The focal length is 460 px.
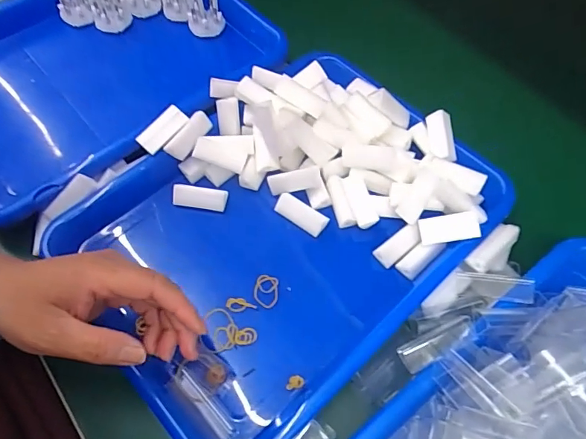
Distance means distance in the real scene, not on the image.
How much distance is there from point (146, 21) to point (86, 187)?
225mm

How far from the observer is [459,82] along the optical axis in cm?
80.7

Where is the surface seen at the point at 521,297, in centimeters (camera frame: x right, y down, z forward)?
(16.9, 5.8, 33.7)

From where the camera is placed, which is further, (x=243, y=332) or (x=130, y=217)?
(x=130, y=217)

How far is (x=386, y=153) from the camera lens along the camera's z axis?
38.9cm

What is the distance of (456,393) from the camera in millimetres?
304

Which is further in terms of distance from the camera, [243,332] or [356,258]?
[356,258]

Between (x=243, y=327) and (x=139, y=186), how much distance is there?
15.5cm

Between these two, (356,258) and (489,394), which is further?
(356,258)

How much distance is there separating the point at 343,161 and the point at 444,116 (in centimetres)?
10.3

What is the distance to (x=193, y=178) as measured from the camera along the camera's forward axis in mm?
414

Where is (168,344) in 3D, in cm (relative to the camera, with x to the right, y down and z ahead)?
(-8.5, 8.5, 31.6)

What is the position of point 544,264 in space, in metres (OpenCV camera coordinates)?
(0.198, 0.035, 0.359)

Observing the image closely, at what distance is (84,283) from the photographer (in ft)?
0.875

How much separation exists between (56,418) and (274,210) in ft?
0.727

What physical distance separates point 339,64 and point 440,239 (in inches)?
8.27

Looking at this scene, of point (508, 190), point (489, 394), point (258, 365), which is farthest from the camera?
point (508, 190)

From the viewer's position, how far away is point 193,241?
40.3 centimetres

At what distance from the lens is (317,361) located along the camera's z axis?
34.5cm

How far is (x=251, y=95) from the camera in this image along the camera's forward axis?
40.5 cm

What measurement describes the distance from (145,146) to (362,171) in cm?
18.9

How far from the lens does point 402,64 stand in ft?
3.318

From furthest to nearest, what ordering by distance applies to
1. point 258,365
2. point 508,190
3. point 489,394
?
point 508,190
point 258,365
point 489,394
